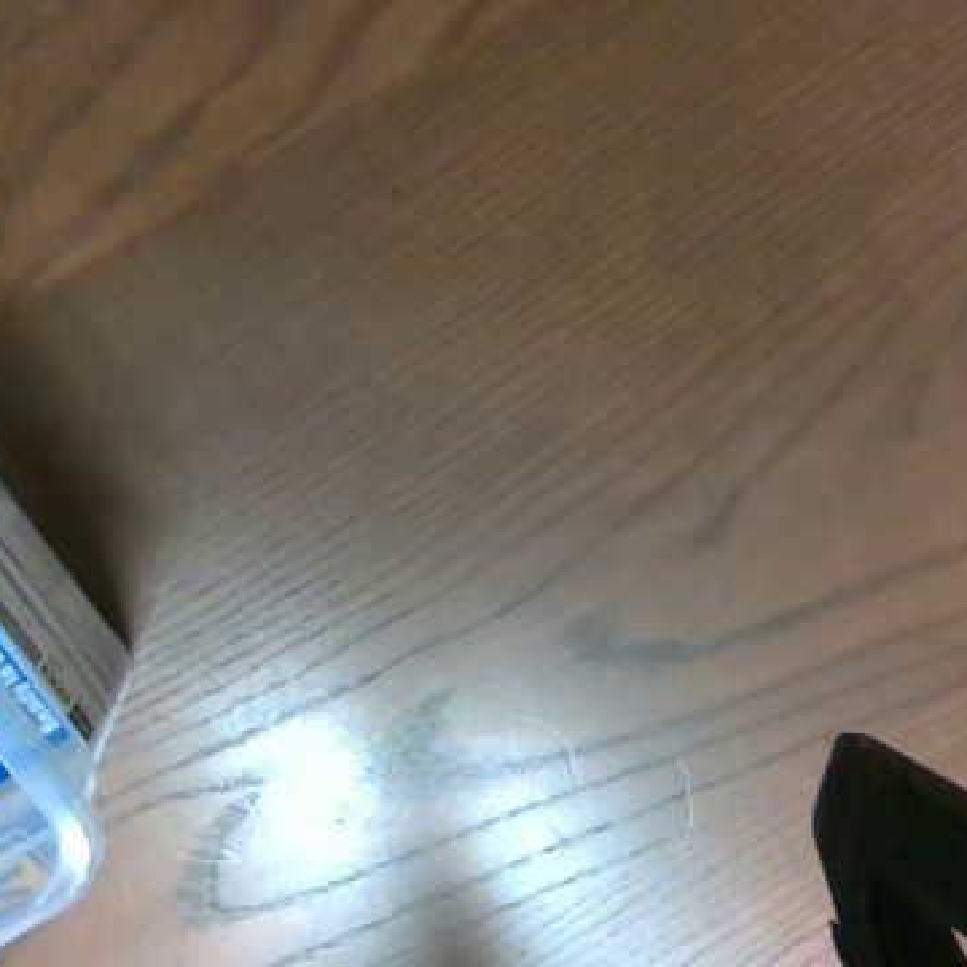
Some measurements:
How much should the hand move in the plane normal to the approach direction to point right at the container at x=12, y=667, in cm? Go 9.4 centimeters left and 6.2 centimeters down.
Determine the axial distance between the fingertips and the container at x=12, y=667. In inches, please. Around 4.2 inches to go.
